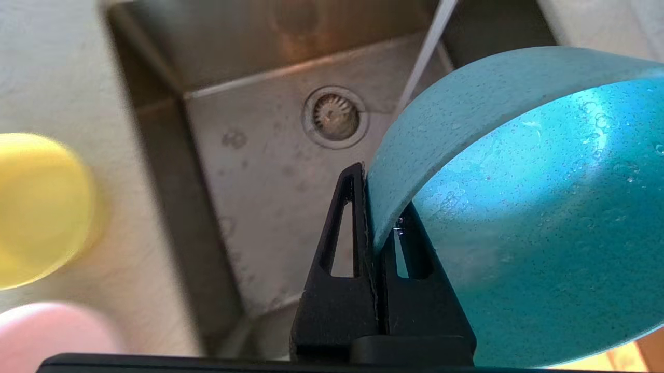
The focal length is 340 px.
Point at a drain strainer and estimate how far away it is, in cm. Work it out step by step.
Location: (335, 120)
Opposite edges: (302, 117), (367, 117)
Size in the image = 367 − 302 = 65 px
Actual size ≈ 11.9 cm
Distance = focal length × actual size / size in the image = 340 × 11.9 / 65 = 62.2 cm
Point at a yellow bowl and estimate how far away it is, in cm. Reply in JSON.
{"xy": [52, 214], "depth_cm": 30.6}
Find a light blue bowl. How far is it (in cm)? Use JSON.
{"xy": [540, 203], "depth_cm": 15.0}
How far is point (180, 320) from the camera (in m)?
0.30
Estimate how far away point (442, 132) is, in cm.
8.5
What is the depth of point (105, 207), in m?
0.30
